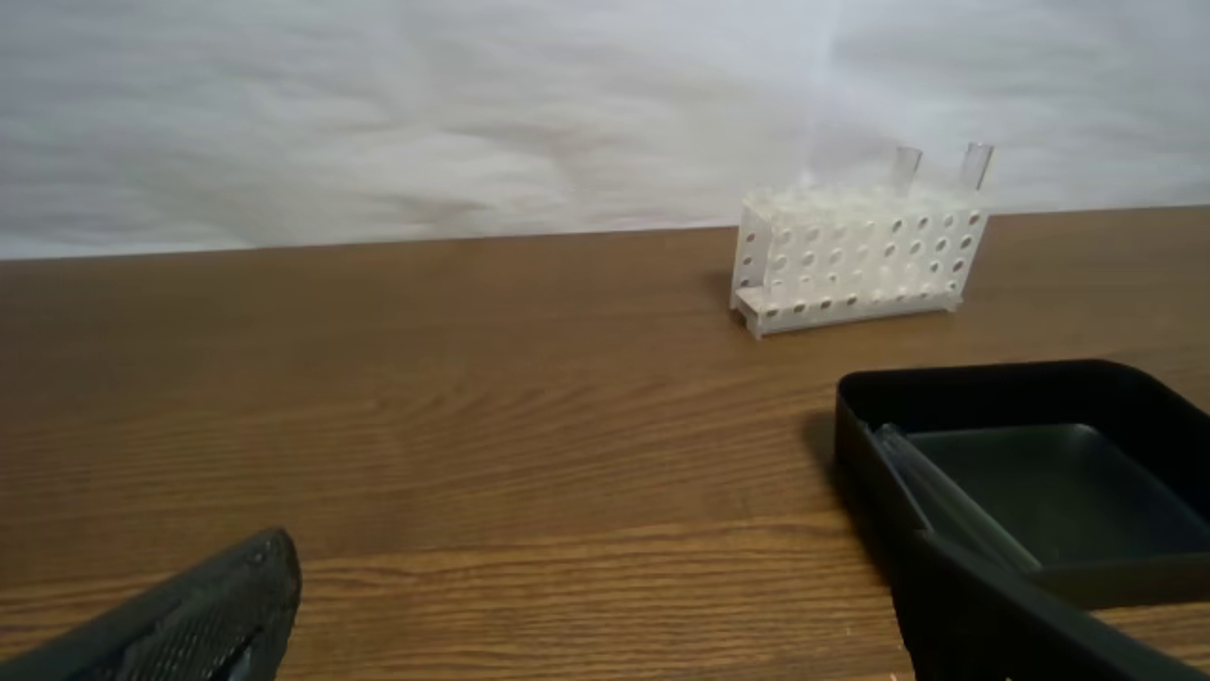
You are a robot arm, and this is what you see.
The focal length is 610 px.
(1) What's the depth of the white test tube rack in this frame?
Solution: It's 17.0 inches away.
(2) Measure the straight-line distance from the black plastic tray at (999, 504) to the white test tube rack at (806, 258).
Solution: Approximately 7.7 inches.
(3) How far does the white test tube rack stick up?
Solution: Its top is 3.6 inches up.
